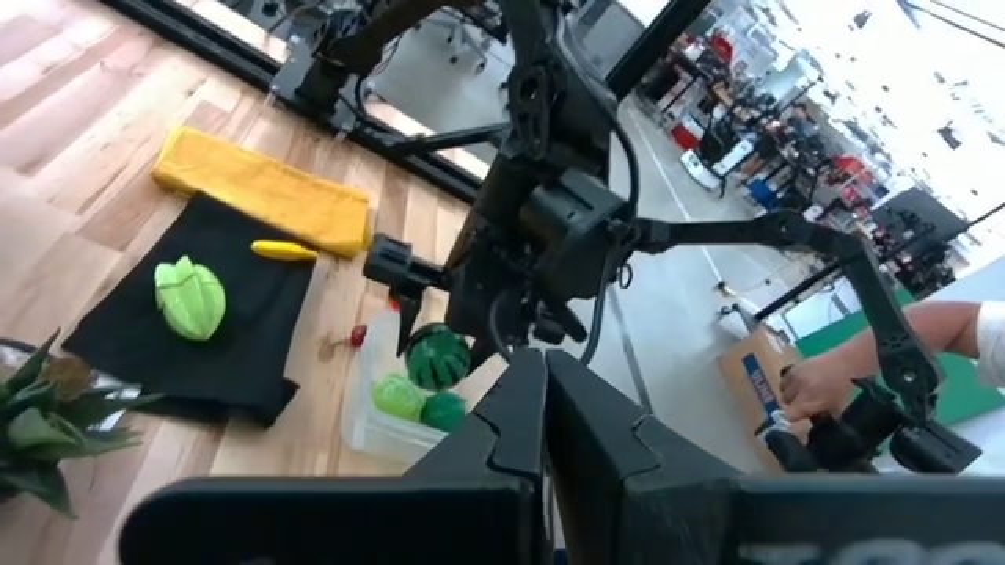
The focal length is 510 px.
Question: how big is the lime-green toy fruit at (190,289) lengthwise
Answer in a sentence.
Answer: The true length of the lime-green toy fruit at (190,289), not its pixel size, is 2.9 inches.

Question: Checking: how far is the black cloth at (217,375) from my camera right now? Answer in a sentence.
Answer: The black cloth at (217,375) is at a depth of 16.7 inches.

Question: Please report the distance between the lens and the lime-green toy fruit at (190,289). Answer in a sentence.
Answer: The distance from the camera to the lime-green toy fruit at (190,289) is 16.9 inches.

